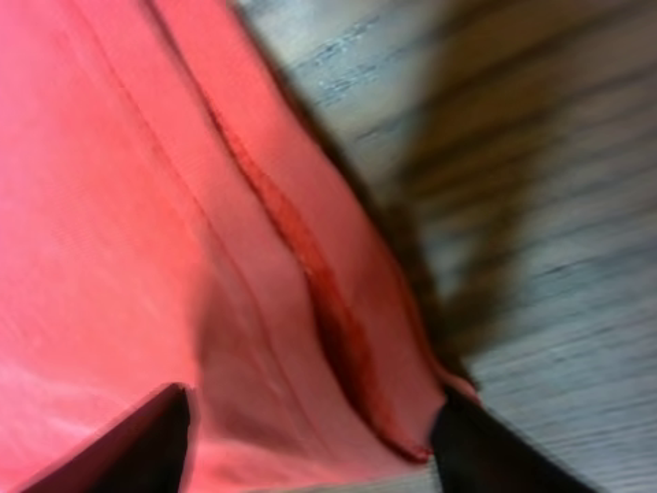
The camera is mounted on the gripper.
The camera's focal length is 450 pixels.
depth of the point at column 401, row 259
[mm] 90 mm
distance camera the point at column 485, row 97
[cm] 7.3 cm
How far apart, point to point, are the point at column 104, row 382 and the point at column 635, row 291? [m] 0.128 m
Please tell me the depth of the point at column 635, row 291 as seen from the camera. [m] 0.085 m
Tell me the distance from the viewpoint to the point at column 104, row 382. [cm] 12.0 cm
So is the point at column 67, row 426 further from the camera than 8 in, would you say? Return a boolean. false
